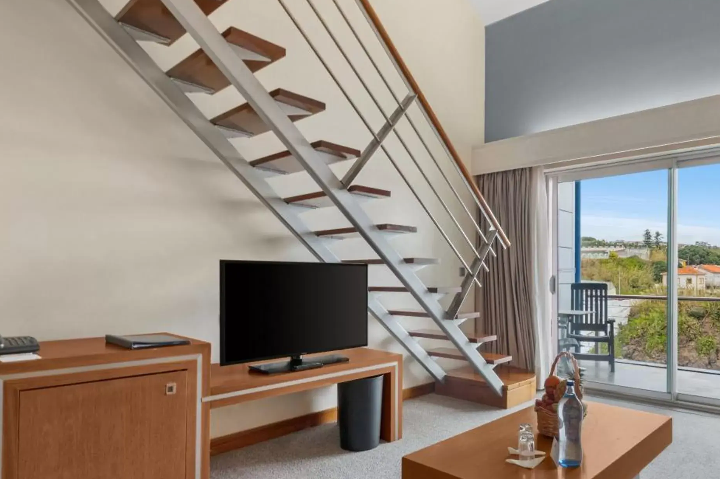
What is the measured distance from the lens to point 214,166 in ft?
10.8

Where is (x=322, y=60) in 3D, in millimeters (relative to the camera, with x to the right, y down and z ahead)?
(-153, -820, 2511)

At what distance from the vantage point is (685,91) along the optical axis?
3.73 metres

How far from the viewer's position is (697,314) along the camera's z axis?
3.88m

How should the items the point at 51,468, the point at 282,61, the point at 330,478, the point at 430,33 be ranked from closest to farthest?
the point at 51,468
the point at 330,478
the point at 282,61
the point at 430,33

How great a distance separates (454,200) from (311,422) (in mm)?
2344

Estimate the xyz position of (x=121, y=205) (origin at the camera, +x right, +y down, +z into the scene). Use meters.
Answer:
(-1.21, -0.17, 2.96)

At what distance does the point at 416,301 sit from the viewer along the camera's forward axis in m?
3.86

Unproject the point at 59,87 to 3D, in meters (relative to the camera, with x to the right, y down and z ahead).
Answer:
(-1.41, -0.72, 2.82)

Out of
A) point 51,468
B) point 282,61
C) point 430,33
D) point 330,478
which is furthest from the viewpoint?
point 430,33

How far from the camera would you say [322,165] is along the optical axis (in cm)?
283

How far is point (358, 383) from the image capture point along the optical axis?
3105 millimetres

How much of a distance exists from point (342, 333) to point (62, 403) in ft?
5.10

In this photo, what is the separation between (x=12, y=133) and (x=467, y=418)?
308cm

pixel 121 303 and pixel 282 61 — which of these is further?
pixel 282 61

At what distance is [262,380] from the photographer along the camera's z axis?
280cm

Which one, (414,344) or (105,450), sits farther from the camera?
(414,344)

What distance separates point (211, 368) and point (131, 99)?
150cm

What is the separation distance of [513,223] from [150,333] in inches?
123

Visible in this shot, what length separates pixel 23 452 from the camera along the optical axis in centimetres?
201

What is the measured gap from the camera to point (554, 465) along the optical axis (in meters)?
1.73

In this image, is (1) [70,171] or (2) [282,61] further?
(2) [282,61]

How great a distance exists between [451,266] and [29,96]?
325 cm
